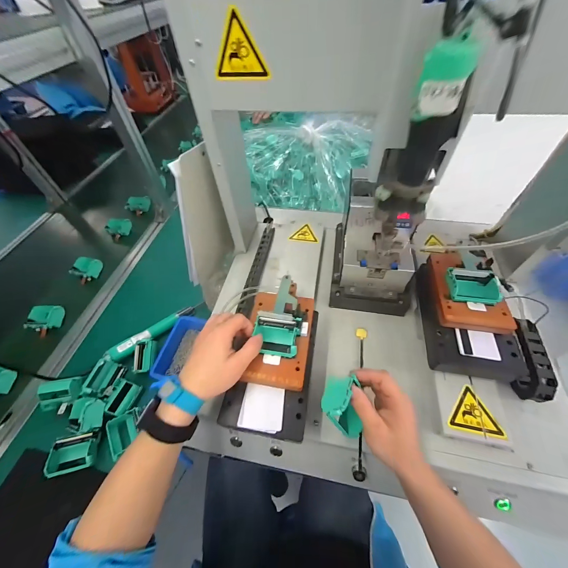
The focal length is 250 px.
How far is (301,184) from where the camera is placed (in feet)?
2.936

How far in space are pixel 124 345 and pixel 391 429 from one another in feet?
1.876

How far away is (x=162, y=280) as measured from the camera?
0.875m

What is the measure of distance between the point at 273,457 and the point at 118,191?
127.2 centimetres

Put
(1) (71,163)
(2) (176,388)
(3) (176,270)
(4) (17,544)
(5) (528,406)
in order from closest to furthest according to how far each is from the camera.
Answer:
(2) (176,388)
(5) (528,406)
(4) (17,544)
(3) (176,270)
(1) (71,163)

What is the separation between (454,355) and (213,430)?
0.410 meters

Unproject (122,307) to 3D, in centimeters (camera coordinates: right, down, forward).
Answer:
(-48.3, 7.0, 75.1)

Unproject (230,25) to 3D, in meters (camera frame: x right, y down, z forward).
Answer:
(-0.063, -0.308, 0.298)

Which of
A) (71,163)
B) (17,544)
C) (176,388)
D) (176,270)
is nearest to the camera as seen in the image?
(176,388)

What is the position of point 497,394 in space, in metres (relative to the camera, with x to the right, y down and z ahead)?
(0.333, 0.173, 0.391)

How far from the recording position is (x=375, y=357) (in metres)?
0.471

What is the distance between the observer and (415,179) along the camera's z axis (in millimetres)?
299

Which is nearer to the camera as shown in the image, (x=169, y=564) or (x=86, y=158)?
(x=169, y=564)

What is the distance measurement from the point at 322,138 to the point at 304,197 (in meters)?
0.281

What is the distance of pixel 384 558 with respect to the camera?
1.337 ft

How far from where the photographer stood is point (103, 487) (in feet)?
0.946

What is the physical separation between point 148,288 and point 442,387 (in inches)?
33.03

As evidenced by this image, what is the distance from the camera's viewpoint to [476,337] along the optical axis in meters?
0.389

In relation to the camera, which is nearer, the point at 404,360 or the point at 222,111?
the point at 222,111

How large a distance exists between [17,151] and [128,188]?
0.383m

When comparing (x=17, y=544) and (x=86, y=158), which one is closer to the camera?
(x=17, y=544)

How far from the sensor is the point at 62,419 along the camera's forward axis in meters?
0.520

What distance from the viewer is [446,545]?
0.990 feet
